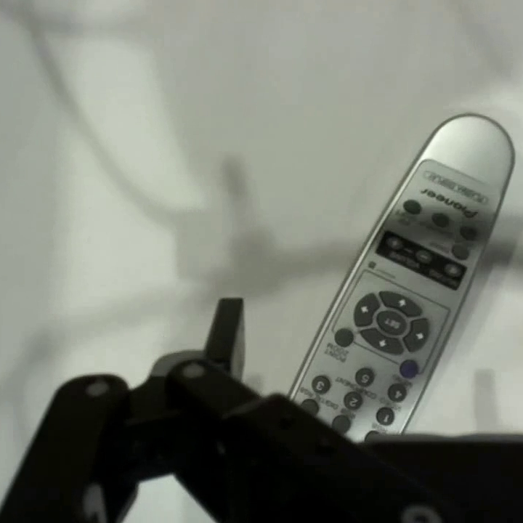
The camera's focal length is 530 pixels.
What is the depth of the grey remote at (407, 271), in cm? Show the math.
Actual span ≈ 4.5 cm
Edge pixels: (361, 249), (465, 300)
Apparent span = √((465 - 361)² + (300 - 249)²) = 116 px
Distance = focal length · actual span / apparent span = 530 · 4.5 / 116 = 20.6 cm
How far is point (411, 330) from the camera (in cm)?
20.8
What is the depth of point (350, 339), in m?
0.211
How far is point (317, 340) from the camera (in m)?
0.219
